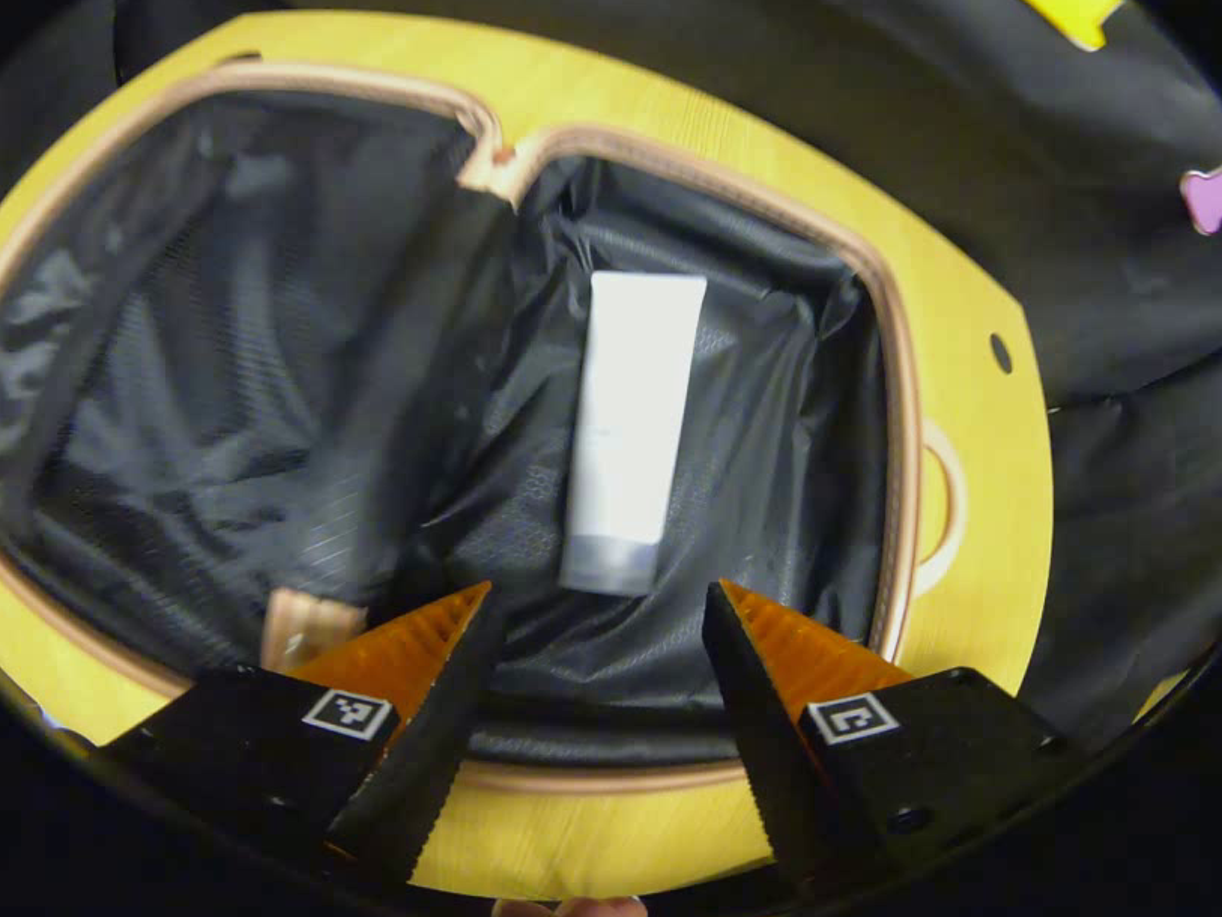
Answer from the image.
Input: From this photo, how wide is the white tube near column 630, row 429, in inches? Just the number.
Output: 1.9
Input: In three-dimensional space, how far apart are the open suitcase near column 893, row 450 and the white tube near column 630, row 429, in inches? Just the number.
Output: 5.4
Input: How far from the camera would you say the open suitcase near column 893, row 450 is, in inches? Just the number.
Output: 8.4
